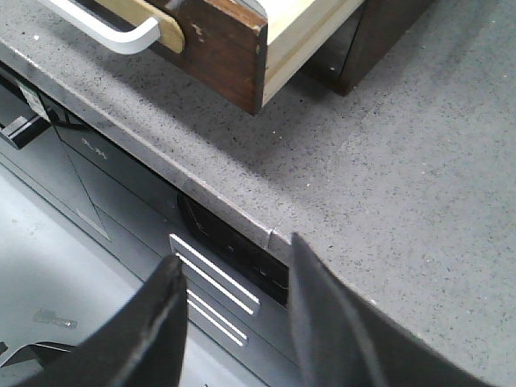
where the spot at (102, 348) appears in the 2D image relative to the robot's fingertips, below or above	below
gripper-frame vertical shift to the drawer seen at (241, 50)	0.05 m up
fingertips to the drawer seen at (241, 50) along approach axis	0.16 m
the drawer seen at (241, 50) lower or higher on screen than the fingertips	higher
